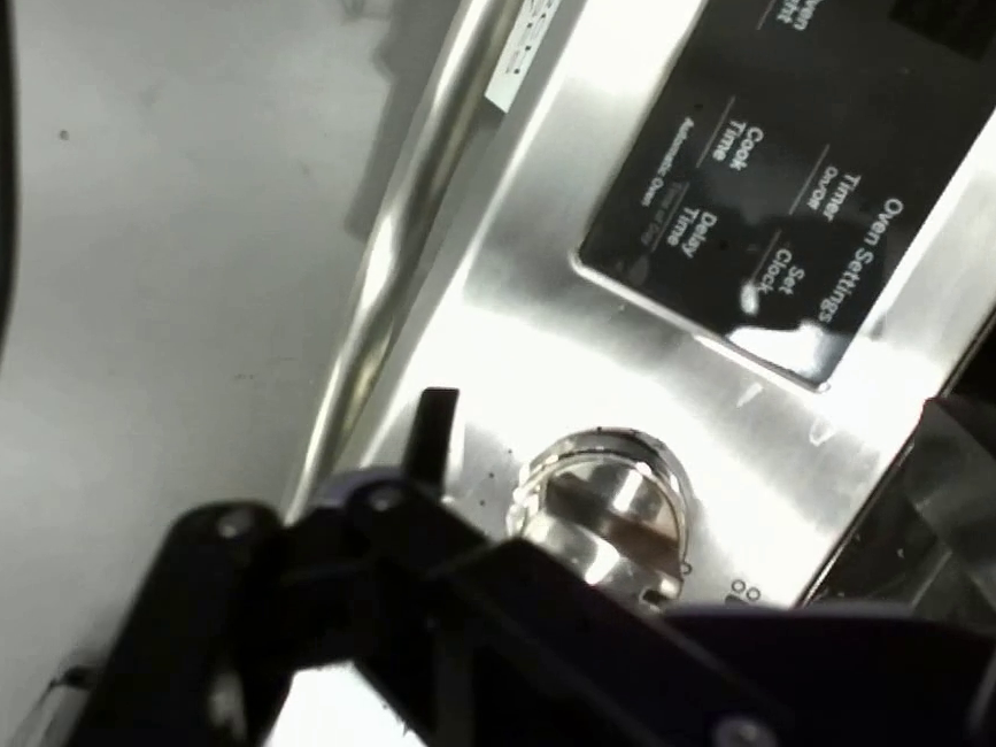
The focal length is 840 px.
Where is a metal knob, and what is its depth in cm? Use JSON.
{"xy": [607, 500], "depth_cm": 22.5}
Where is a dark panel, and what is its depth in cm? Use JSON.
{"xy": [757, 149], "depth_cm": 22.0}
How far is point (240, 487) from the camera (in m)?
1.276
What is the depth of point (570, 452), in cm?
23.6
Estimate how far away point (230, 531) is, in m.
0.104
